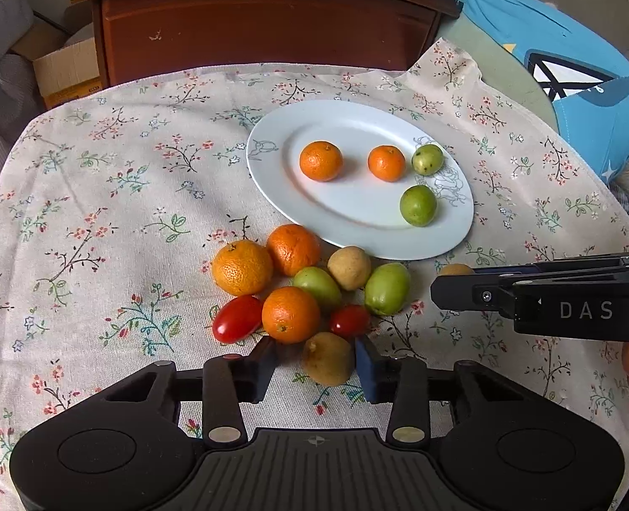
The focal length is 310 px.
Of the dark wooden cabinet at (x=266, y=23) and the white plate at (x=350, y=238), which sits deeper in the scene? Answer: The dark wooden cabinet is further away.
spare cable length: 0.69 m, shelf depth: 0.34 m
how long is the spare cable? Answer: 0.69 m
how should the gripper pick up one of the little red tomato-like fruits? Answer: squeeze gently so it doesn't get crushed
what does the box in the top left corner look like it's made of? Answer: looks like cardboard
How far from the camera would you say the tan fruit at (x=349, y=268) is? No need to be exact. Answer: It's roughly 18 centimetres from the lens.
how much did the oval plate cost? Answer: i can't tell the plate's price from a photo.
